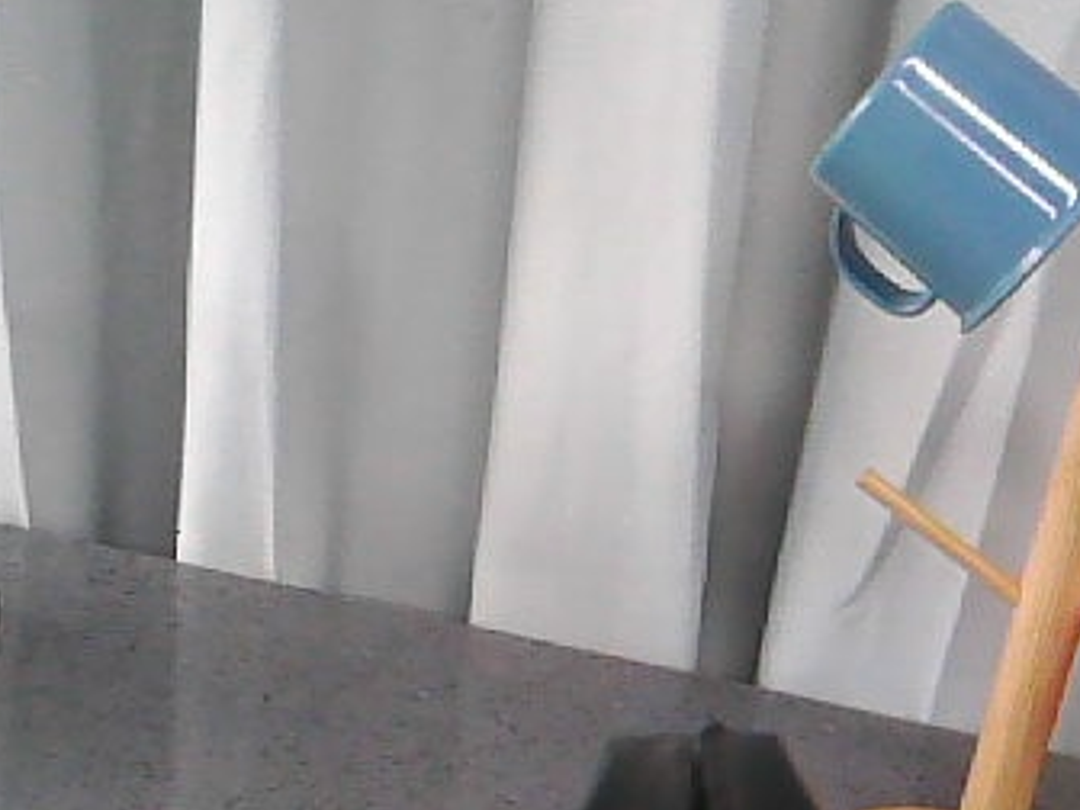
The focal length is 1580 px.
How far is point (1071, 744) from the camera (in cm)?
69.4
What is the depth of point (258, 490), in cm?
69.7
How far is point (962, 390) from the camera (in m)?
0.622
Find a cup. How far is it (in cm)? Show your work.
Location: (969, 159)
Edges: (861, 99), (1046, 253)
Size in the image = sqrt((1046 - 861)^2 + (253 - 99)^2) = 241 px
Actual size ≈ 6.6 cm
Depth = focal length * actual size / size in the image = 1580 * 6.6 / 241 = 43.3 cm
